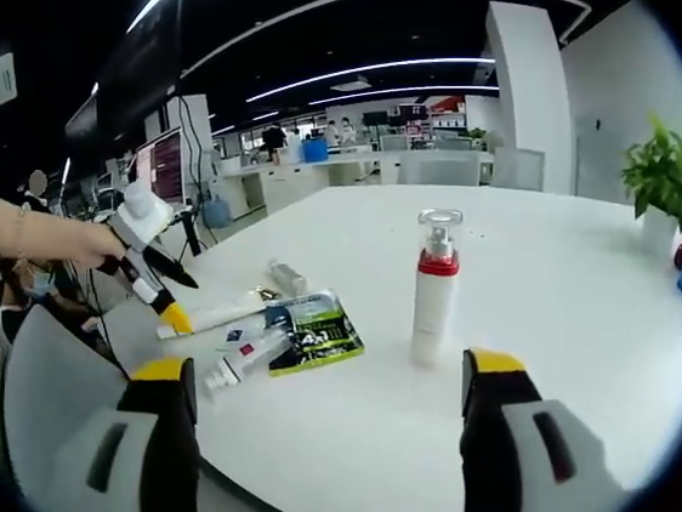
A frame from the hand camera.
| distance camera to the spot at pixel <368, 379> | 10.1 inches. |
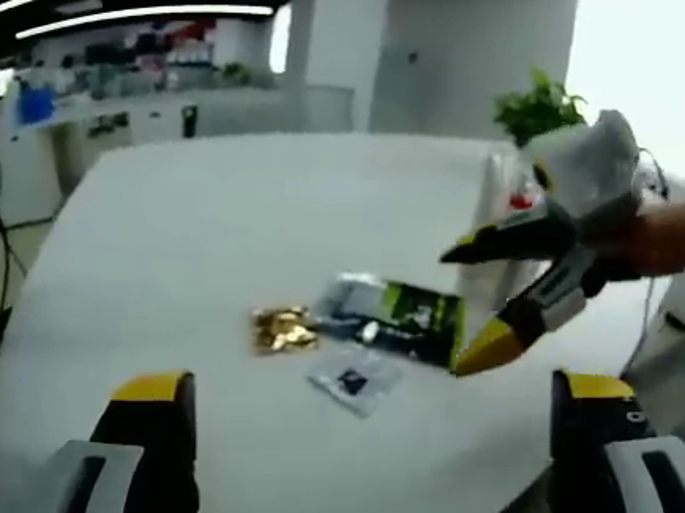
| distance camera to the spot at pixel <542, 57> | 73.6 inches. |
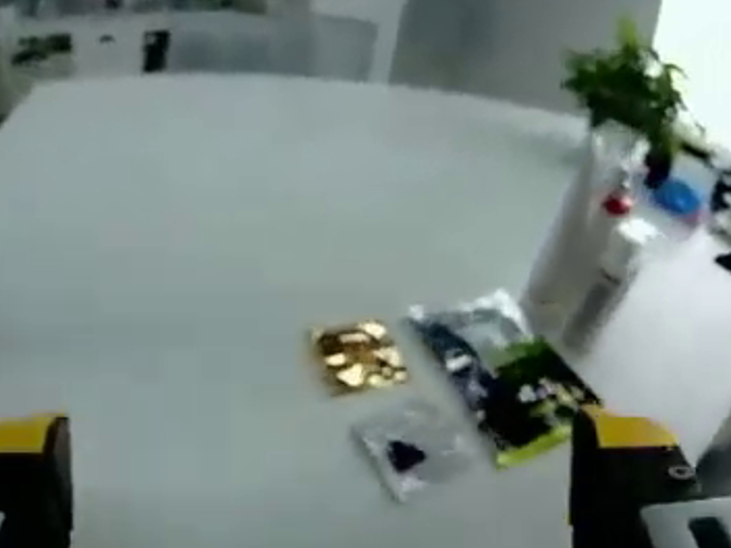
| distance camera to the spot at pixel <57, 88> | 28.7 inches. |
